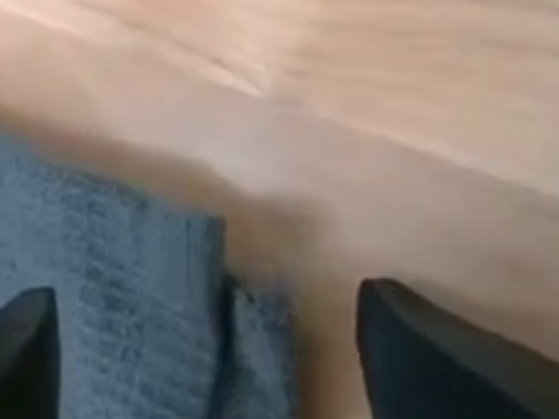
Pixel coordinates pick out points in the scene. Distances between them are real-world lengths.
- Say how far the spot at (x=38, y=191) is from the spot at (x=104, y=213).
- Approx. 0.6 inches.
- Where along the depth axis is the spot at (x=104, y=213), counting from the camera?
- Approx. 5.0 inches.
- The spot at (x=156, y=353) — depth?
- Approx. 4.7 inches.
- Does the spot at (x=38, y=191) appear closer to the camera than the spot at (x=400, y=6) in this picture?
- No.
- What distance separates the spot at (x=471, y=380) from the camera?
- Approx. 3.3 inches.
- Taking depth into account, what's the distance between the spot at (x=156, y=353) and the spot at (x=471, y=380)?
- Approx. 2.0 inches.
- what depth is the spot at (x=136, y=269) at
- Approx. 4.9 inches.
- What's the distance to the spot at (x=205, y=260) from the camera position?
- Approx. 4.6 inches.
